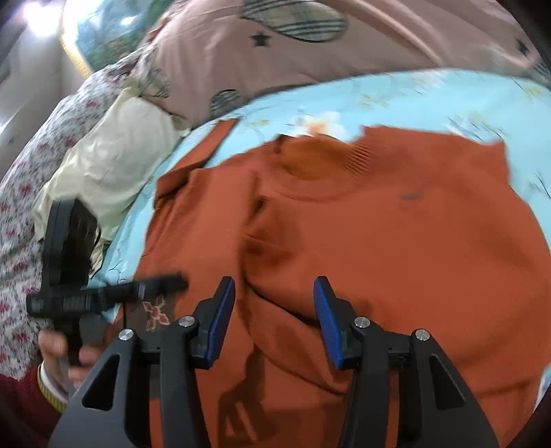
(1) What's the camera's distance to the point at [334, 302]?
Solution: 92 mm
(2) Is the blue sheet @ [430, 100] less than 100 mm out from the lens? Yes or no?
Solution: No
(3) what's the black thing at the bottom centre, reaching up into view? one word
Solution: gripper
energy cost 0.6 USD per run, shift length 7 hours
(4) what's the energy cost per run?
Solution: 0.6 USD
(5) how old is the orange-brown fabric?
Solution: can't tell from a photo
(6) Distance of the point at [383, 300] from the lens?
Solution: 123 mm
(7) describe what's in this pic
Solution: A black gripper and a hand at the left are over a rumpled orange-brown cloth lying on light blue patterned fabric, with other patterned fabrics around it.
